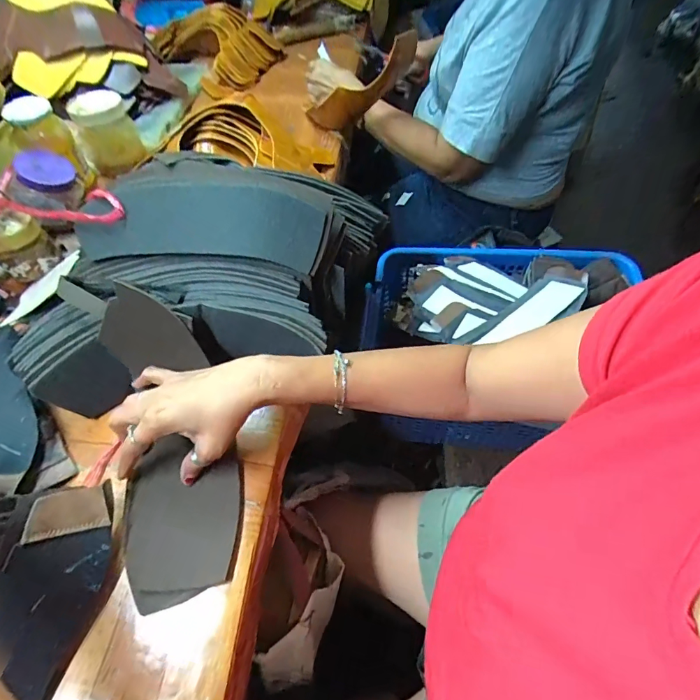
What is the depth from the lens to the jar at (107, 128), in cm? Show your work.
Edge pixels: (87, 90), (124, 173)
Actual size across the line of sight ≈ 14.6 cm
Size in pixels = sqrt((124 - 87)^2 + (173 - 90)^2) = 91 px
Focal length ≈ 430 px
Depth = focal length * actual size / size in pixels = 430 * 14.6 / 91 = 69.0 cm
